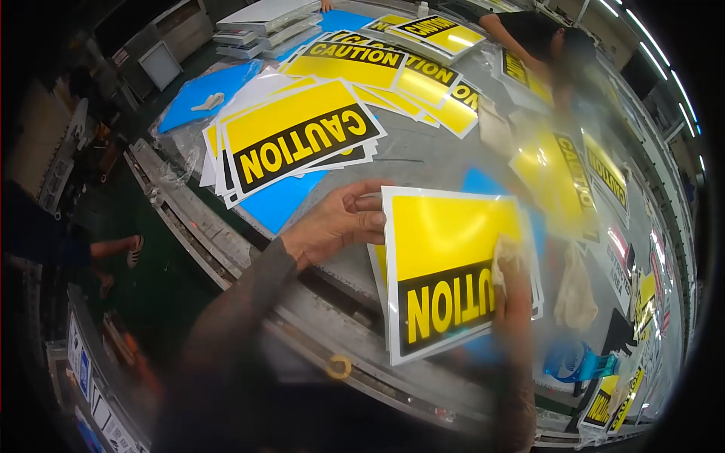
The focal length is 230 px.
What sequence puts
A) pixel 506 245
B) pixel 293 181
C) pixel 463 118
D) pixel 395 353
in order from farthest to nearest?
pixel 463 118 > pixel 293 181 > pixel 506 245 > pixel 395 353

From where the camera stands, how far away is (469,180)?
1.464ft

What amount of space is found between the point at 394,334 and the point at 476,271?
18.4 cm

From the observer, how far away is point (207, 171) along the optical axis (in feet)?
1.501

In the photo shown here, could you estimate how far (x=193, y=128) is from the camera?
510 mm

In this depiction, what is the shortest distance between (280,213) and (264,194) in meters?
0.057

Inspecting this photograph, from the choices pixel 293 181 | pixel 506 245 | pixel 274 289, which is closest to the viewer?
pixel 274 289

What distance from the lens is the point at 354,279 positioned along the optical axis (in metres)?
0.395

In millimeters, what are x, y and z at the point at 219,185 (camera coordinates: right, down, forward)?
(-303, -96, 445)

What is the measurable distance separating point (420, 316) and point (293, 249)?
0.667 ft

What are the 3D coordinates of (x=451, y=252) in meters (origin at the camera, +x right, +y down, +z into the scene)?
(0.149, 0.037, 0.338)

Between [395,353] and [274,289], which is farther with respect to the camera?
[274,289]

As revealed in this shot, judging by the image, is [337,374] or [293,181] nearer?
[337,374]

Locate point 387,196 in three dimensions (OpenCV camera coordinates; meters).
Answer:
(0.040, -0.041, 0.294)

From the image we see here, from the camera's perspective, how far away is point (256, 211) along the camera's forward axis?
436mm

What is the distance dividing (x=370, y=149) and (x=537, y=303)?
49.0 centimetres

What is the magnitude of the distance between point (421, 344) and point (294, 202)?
339mm

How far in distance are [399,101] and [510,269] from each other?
461 mm

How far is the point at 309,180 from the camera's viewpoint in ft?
1.490

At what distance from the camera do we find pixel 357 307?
430 mm

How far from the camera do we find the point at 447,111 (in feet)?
1.656

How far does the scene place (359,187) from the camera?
32.1 centimetres
